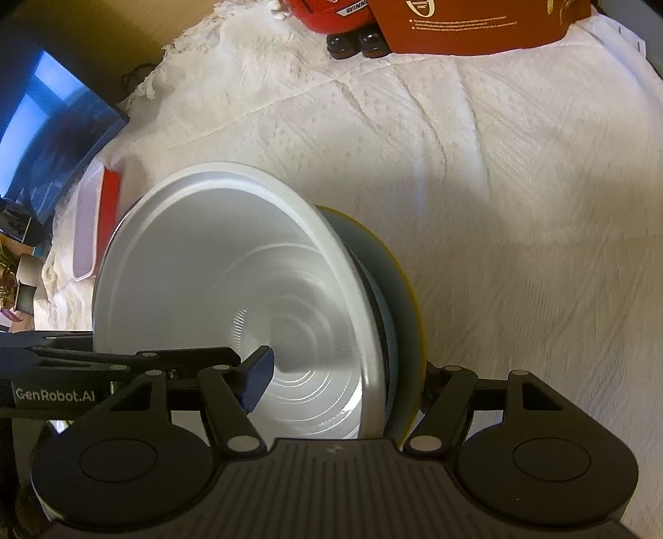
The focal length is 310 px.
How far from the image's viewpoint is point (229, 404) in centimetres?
7.0

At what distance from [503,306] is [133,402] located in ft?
0.604

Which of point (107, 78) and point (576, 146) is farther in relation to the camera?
point (107, 78)

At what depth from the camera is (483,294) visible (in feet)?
0.558

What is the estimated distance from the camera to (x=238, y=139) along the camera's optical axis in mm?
323

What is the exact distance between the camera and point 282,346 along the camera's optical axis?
0.489 ft

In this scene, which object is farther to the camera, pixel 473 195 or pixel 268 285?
pixel 473 195

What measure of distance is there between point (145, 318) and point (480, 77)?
30.0cm

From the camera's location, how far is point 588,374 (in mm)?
126

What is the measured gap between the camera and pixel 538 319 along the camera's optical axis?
0.494 feet

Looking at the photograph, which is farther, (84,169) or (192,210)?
(84,169)

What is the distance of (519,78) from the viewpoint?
186 millimetres

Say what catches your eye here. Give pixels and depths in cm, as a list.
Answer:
- red-and-white tray (97, 219): 32.7 cm

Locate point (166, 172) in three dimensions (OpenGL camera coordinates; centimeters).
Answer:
(-24.4, 14.9, -38.3)

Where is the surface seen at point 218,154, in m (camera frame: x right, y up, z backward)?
(-0.140, 0.145, -0.334)

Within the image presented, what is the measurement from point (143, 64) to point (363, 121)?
18.27 inches

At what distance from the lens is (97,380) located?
7.7cm

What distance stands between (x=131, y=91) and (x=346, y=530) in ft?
2.155
